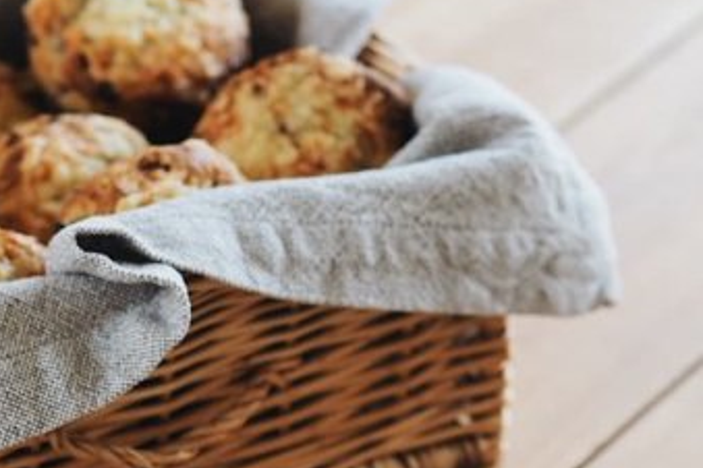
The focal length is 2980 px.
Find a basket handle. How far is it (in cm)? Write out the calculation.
Location: (183, 444)
Edge pixels: (54, 448), (283, 386)
Span in pixels = √((283 - 54)² + (448 - 386)²) = 237 px
Physical span ≈ 7.4 cm
Depth = focal length · physical span / span in pixels = 2980 · 7.4 / 237 = 93.0 cm
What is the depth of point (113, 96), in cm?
101.1
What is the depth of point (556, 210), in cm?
95.3
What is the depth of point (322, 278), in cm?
91.4
